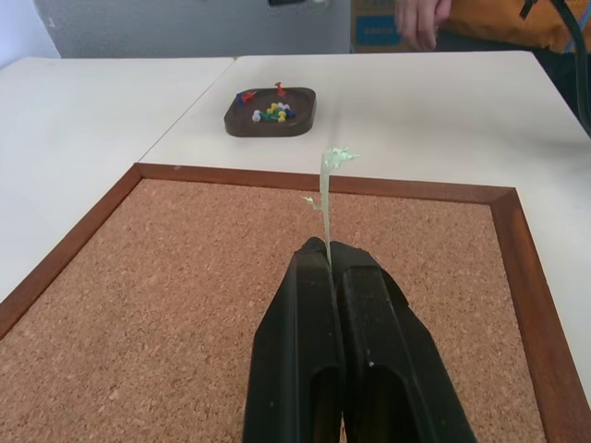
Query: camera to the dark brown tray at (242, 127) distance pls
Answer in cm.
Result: 36.3
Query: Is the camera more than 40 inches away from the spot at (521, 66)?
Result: No
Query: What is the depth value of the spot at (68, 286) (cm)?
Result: 21.5
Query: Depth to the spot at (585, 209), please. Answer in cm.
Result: 24.7
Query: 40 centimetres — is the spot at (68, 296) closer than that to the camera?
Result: Yes
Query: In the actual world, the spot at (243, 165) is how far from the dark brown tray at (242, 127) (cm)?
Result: 6.1
